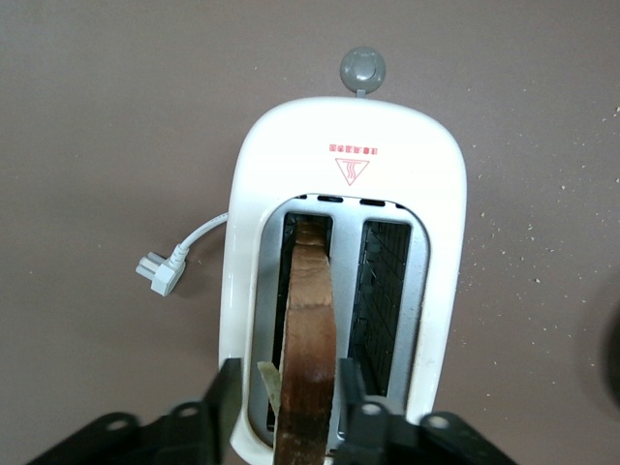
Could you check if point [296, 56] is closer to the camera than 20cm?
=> no
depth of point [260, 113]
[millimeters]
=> about 335mm
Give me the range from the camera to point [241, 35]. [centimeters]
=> about 32.3cm
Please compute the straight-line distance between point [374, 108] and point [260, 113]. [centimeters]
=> about 17.2cm
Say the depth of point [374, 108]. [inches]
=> about 7.4in
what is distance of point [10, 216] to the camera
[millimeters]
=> about 352mm
